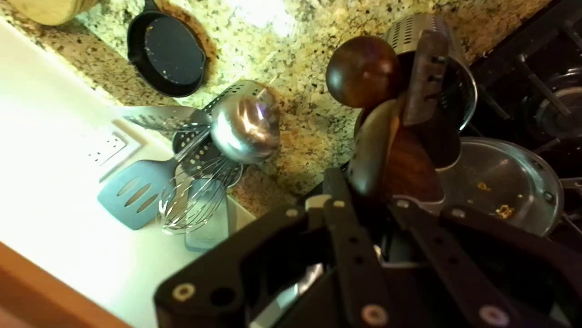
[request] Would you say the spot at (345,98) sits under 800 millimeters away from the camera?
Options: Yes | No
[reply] Yes
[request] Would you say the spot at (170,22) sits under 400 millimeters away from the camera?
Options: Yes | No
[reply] No
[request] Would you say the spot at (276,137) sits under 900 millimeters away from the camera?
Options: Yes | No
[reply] Yes
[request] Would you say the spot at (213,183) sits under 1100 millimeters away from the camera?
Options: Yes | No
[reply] Yes
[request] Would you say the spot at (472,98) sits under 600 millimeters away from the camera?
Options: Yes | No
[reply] Yes
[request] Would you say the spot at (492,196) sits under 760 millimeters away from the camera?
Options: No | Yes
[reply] Yes
